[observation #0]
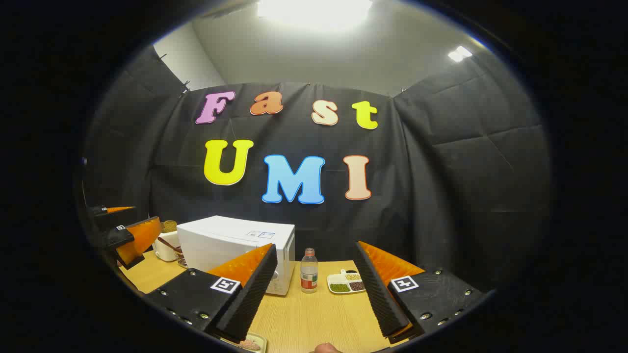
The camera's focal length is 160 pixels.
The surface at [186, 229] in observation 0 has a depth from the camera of 15 in.
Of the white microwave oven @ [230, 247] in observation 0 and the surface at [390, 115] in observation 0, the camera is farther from the surface at [390, 115] in observation 0.
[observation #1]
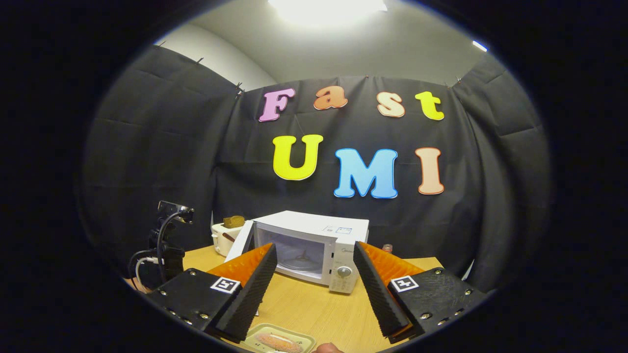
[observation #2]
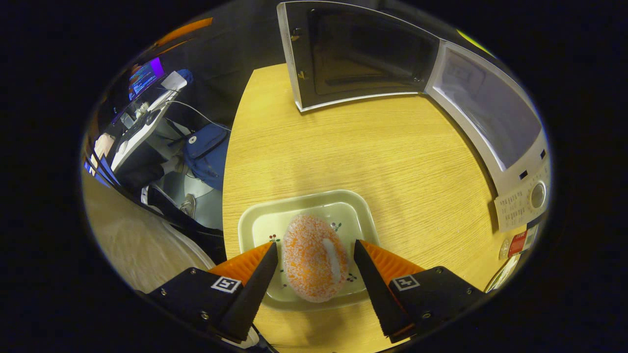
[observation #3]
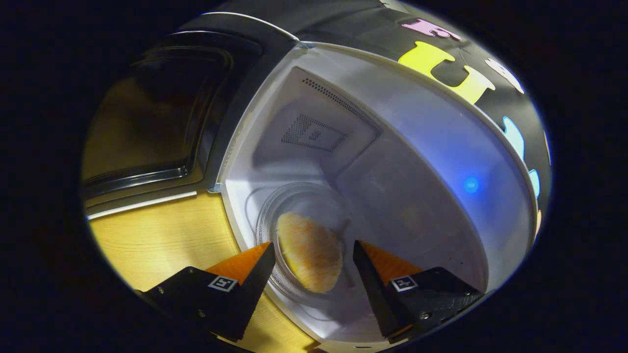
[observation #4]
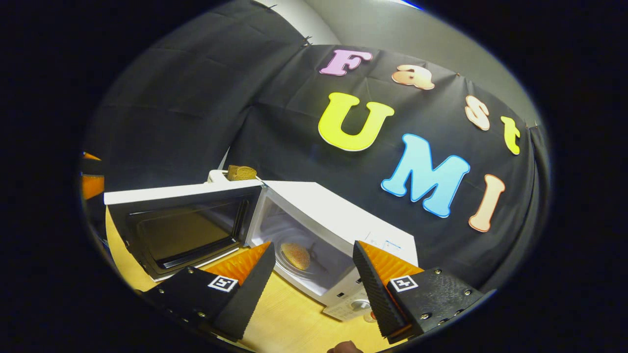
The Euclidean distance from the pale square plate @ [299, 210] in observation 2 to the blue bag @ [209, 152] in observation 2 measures 28 in.
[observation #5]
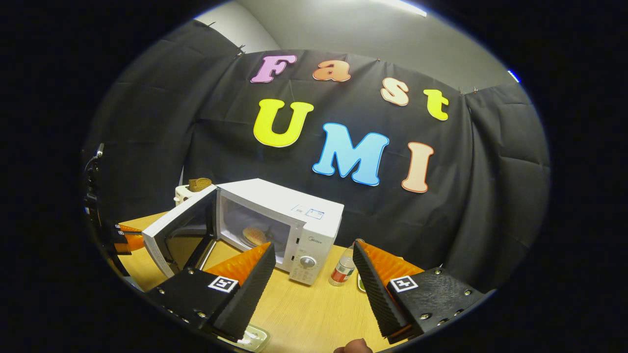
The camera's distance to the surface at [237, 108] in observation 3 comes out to 5 in.
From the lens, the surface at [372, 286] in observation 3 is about 3 in away.
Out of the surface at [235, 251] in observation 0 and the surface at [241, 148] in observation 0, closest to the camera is the surface at [235, 251] in observation 0.
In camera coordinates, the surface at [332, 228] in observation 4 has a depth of 11 in.
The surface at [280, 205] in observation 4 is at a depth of 13 in.
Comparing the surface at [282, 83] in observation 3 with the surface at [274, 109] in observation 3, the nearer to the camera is the surface at [282, 83] in observation 3.
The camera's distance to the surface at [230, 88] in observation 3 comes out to 4 in.
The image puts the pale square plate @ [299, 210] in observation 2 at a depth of 7 in.
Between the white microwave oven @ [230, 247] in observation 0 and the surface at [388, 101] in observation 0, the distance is 55 in.
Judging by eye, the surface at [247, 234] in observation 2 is 6 in from the camera.
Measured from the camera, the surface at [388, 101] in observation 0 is 40 in away.
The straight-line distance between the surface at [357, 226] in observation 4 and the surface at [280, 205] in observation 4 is 7 in.
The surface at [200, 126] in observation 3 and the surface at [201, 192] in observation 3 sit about 5 in from each other.
